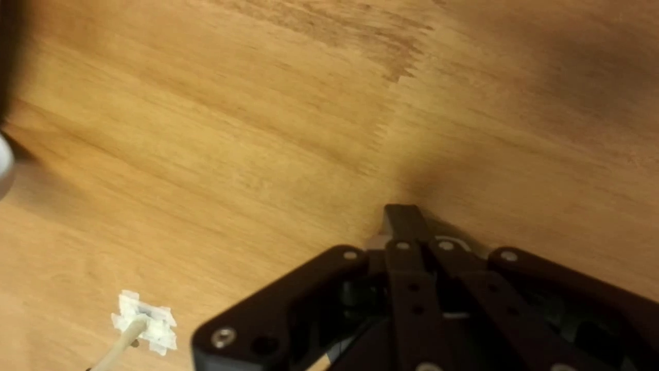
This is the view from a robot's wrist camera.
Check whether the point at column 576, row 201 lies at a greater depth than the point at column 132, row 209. No
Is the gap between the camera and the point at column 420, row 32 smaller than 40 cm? Yes
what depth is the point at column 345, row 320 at Around 12.3 cm
